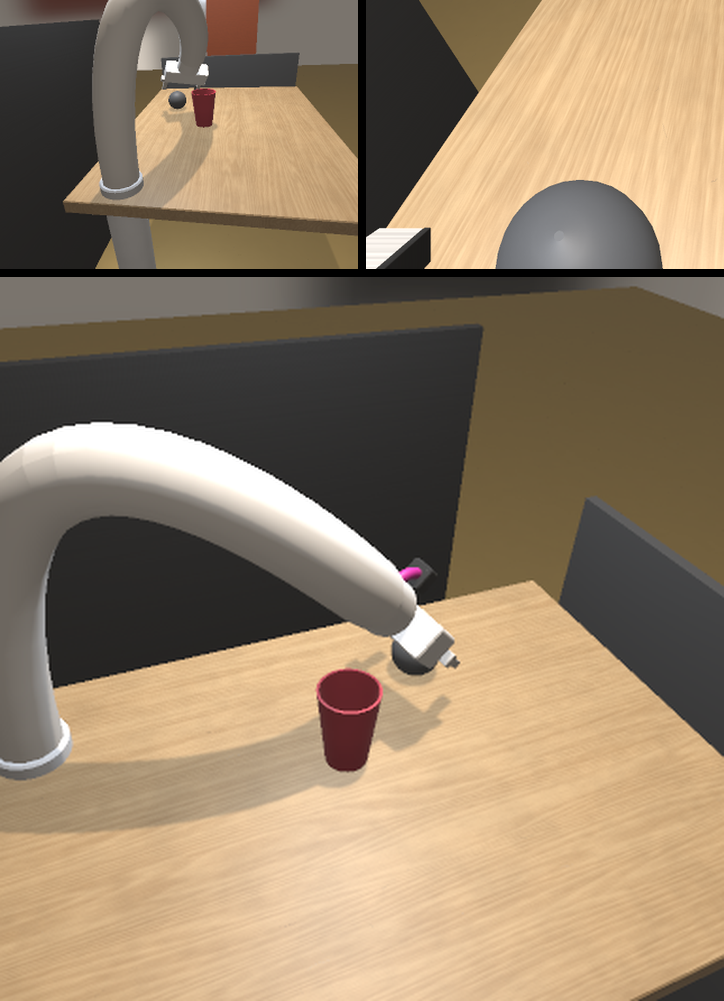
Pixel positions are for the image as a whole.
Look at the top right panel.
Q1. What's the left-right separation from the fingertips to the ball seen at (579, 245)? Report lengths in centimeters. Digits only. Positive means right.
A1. -0.4

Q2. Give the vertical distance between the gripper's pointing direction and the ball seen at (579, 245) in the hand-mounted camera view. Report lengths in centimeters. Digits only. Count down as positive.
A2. +0.3

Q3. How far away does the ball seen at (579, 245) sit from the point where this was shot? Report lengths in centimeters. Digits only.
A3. 11.3

